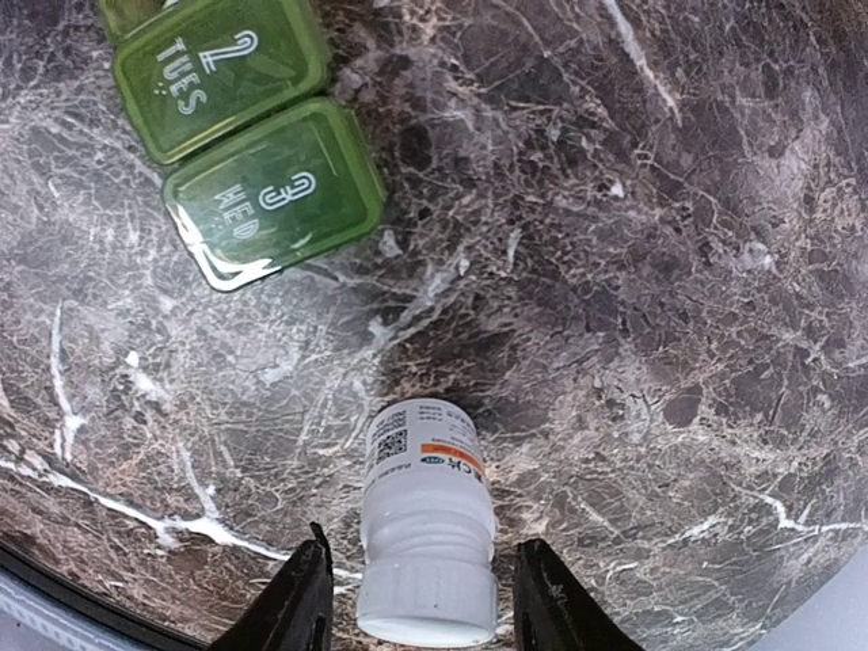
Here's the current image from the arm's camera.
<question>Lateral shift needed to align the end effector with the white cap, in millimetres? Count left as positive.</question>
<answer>+1</answer>
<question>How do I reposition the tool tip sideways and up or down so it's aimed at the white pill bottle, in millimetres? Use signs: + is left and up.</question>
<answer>[-1, +8]</answer>
